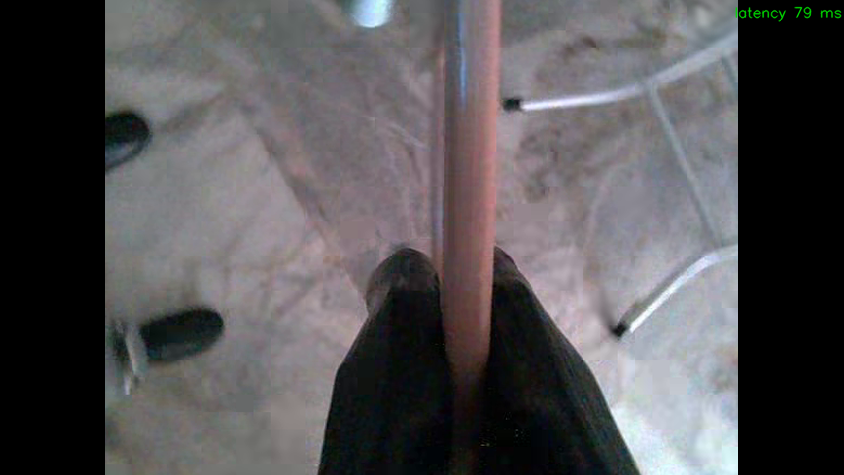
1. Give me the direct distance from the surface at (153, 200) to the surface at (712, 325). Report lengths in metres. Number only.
1.092
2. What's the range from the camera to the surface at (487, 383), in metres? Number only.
0.064
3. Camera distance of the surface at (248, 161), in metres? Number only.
0.698
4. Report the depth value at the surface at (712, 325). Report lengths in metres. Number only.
0.945
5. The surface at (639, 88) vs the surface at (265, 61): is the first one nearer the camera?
no
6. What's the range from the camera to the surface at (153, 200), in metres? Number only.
0.656
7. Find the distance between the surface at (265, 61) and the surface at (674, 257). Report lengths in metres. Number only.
0.881
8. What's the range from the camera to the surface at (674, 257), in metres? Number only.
0.931
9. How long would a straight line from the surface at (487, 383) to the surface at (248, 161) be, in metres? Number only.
0.710
